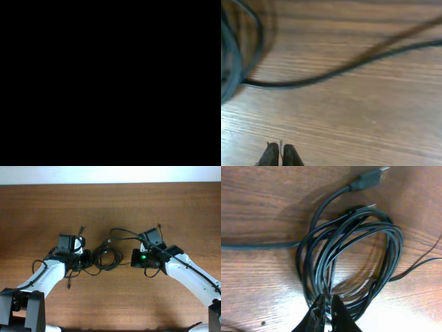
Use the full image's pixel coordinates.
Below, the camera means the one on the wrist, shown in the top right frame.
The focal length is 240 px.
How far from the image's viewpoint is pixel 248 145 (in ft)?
0.621

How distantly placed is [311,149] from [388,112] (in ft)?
0.196

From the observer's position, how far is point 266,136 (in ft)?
0.600

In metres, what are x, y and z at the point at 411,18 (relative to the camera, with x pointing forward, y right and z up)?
(0.143, 0.044, 0.036)

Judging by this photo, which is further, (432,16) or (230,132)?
(230,132)

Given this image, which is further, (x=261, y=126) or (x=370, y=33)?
(x=261, y=126)

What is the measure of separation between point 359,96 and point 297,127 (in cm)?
5.0

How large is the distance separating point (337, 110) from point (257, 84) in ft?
0.202

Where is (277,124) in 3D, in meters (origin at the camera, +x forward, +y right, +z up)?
(0.178, -0.040, -0.031)

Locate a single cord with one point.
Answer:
[334,73]

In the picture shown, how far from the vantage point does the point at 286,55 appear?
16.4 centimetres

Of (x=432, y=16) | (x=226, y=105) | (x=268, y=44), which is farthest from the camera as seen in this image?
(x=226, y=105)

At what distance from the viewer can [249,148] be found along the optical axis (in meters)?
0.189

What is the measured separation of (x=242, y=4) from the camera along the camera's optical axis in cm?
15.9

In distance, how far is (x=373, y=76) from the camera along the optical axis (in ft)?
0.510

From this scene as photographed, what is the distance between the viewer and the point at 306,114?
0.562 feet

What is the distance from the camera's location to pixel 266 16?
0.161 m

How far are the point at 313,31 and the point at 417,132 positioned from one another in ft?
0.287
